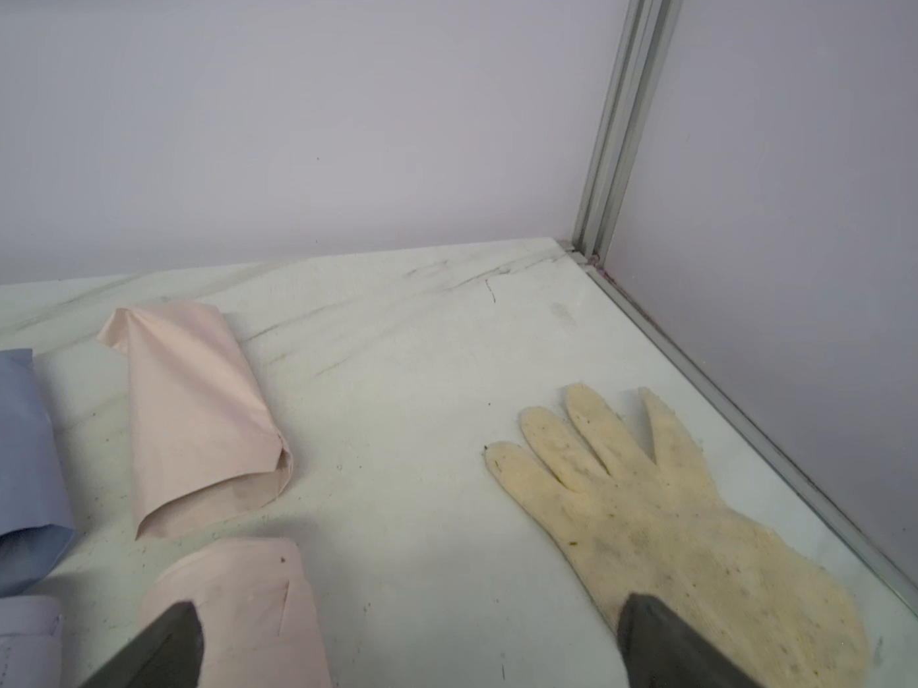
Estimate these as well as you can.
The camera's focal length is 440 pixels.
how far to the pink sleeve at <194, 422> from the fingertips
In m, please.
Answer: It's 0.201 meters.
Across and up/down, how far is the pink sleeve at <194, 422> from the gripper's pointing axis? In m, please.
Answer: It's 0.124 meters left and 0.049 meters down.
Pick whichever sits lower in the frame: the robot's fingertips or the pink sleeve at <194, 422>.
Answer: The robot's fingertips are lower in the frame.
